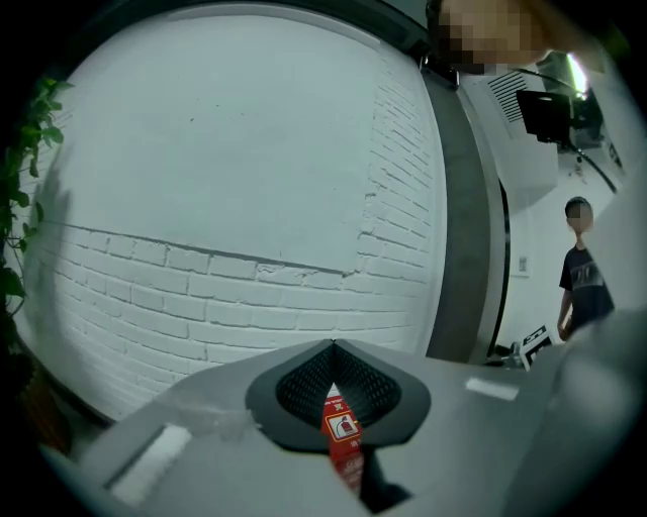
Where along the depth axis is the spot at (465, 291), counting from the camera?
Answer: 18.7 inches.
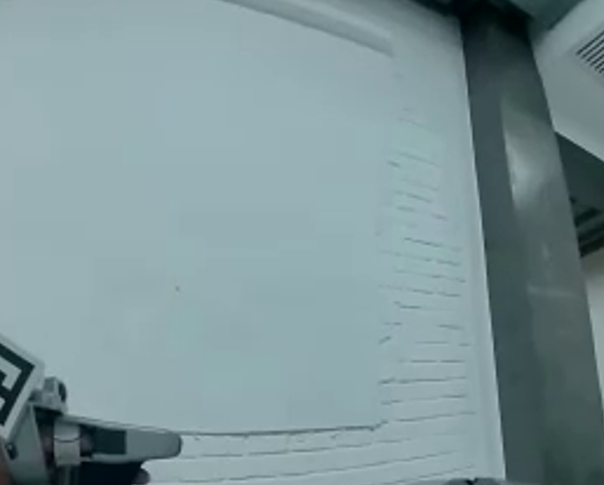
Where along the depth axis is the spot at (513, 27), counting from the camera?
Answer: 69.8 inches.
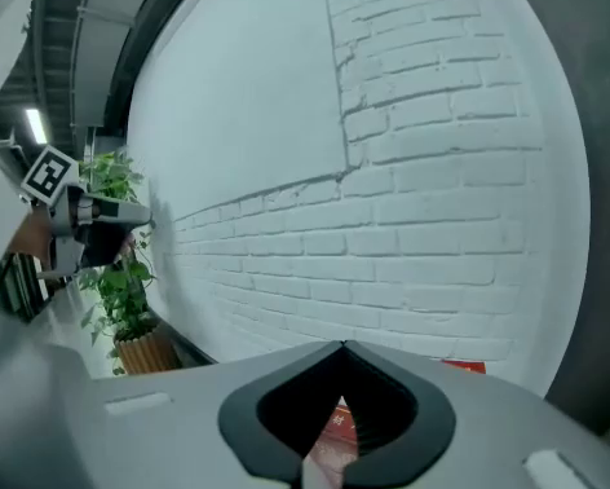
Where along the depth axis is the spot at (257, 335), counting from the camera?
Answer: 28.8 inches.
